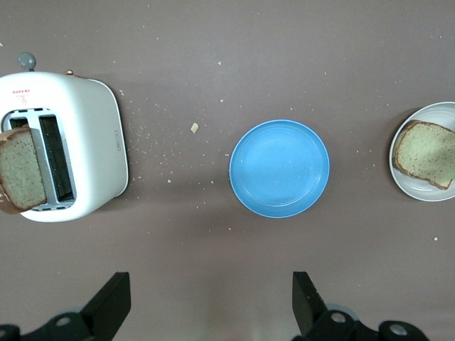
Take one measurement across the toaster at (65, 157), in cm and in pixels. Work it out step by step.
Actual size ≈ 21.1 cm
Edge pixels: (51, 73), (76, 217)
Size in the image = √((76 - 51)² + (217 - 73)²) = 146 px
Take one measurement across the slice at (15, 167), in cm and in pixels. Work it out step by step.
Actual size ≈ 10.7 cm
Edge pixels: (8, 131), (24, 211)
Size in the image = √((24 - 8)² + (211 - 131)²) = 82 px
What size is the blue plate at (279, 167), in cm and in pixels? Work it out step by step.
Actual size ≈ 19.8 cm
Edge pixels: (229, 169), (328, 169)
Size in the image = 328 - 229 = 99 px
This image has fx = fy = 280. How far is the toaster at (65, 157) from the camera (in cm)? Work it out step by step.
Distance from the camera = focal length × actual size / size in the image = 280 × 21.1 / 146 = 40.5 cm
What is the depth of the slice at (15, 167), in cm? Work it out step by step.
Distance from the camera = focal length × actual size / size in the image = 280 × 10.7 / 82 = 36.5 cm
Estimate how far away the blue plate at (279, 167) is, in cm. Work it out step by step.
Distance from the camera = focal length × actual size / size in the image = 280 × 19.8 / 99 = 56.0 cm
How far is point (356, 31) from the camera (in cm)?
51.4
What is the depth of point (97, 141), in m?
0.430
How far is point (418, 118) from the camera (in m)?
0.540
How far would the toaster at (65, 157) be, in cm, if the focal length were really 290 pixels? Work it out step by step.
Distance from the camera = focal length × actual size / size in the image = 290 × 21.1 / 146 = 41.9 cm
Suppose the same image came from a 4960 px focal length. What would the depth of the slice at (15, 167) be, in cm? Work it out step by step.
Distance from the camera = focal length × actual size / size in the image = 4960 × 10.7 / 82 = 647.2 cm
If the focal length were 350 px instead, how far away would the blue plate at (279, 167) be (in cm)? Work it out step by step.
Distance from the camera = focal length × actual size / size in the image = 350 × 19.8 / 99 = 70.0 cm
